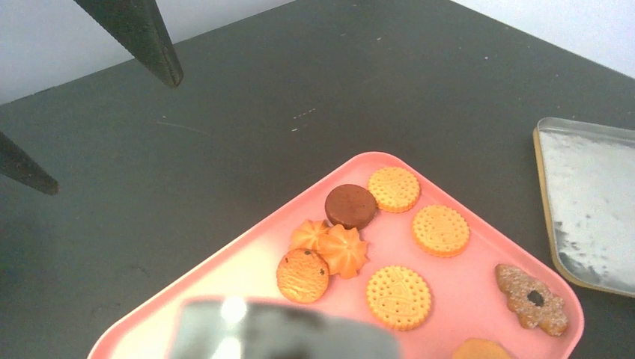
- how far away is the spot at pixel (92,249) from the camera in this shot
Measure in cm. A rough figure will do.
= 29
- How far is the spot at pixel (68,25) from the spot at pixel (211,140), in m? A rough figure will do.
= 0.32
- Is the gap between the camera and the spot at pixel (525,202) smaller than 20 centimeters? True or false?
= False
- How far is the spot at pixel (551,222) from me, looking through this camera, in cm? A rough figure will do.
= 28
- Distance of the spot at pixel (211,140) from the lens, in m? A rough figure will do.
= 0.36
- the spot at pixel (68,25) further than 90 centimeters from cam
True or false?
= False
